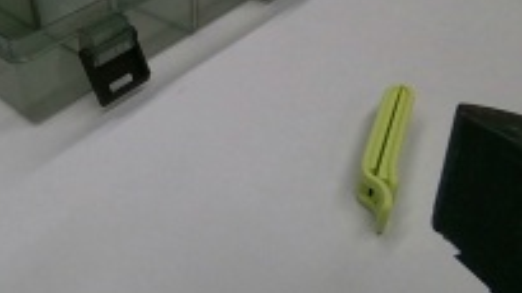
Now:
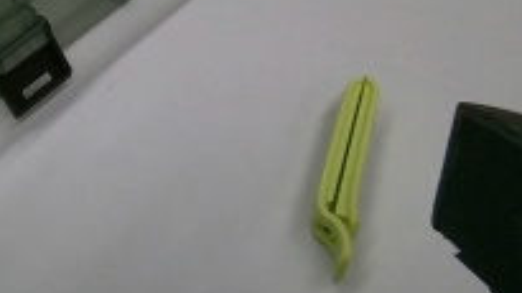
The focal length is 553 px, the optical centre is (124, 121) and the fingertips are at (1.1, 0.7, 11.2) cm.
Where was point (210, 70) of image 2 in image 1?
[266, 83]
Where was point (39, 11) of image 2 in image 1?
[129, 20]
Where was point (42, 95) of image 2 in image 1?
[124, 92]
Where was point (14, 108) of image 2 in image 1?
[101, 97]
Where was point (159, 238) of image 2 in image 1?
[224, 198]
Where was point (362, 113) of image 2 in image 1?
[400, 109]
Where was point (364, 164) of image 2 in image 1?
[401, 146]
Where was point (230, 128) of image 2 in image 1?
[285, 123]
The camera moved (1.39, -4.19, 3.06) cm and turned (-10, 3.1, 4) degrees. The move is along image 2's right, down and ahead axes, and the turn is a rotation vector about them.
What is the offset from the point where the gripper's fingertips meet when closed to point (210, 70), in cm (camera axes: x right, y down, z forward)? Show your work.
Match in image 1: (266, 83)
Lens distortion: small
With the camera's turn undone = (266, 83) rotated by (10, -3.1, -4) degrees = (232, -24)
Disparity in y = -24 - 70 = -94 px
Pixels from centre = -24 - 121 = -145 px
Depth = (focal length × move down - pixels from centre × move ahead) / disparity = (553 × (-4.19) - (-145) × 3.06) / (-94) = (-2317.07 - (-443.7)) / (-94) = -1873.37 / (-94) = 19.9 cm
Right of the camera = (x - centre x) × depth / focal length = (210 - 124) × 19.9 / 553 = 3.1 cm
Down from the camera = (y - centre y) × depth / focal length = (70 - 121) × 19.9 / 553 = -1.8 cm
Offset = (right, down, depth) - fingertips = (3.1, -1.8, 19.9) - (1.1, 0.7, 11.2) = (2.0, -2.5, 8.7) cm
Would the fingertips close on that exact spot? no
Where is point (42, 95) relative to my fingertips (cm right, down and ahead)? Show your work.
Match in image 1: (124, 92)
Lens distortion: small
With the camera's turn undone = (124, 92) rotated by (10, -3.1, -4) degrees = (88, -6)
Disparity in y = -6 - 95 = -101 px
Pixels from centre = -6 - 121 = -127 px
Depth = (focal length × move down - pixels from centre × move ahead) / disparity = (553 × (-4.19) - (-127) × 3.06) / (-101) = (-2317.07 - (-388.62)) / (-101) = -1928.45 / (-101) = 19.1 cm
Right of the camera = (x - centre x) × depth / focal length = (42 - 124) × 19.1 / 553 = -2.8 cm
Down from the camera = (y - centre y) × depth / focal length = (95 - 121) × 19.1 / 553 = -0.9 cm
Offset = (right, down, depth) - fingertips = (-2.8, -0.9, 19.1) - (1.1, 0.7, 11.2) = (-3.9, -1.6, 7.9) cm
Would the fingertips close on that exact spot? no
